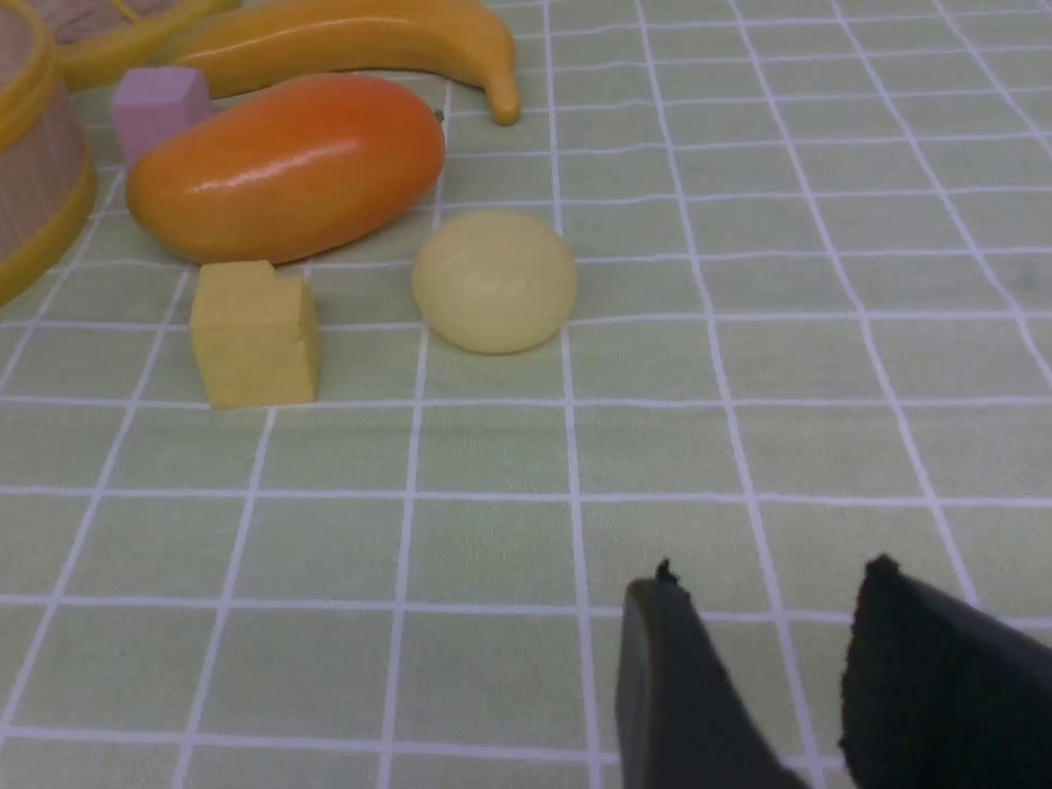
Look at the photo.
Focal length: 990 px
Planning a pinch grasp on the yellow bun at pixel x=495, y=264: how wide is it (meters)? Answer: ~0.054 m
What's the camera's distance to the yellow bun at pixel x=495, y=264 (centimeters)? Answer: ~32.2 cm
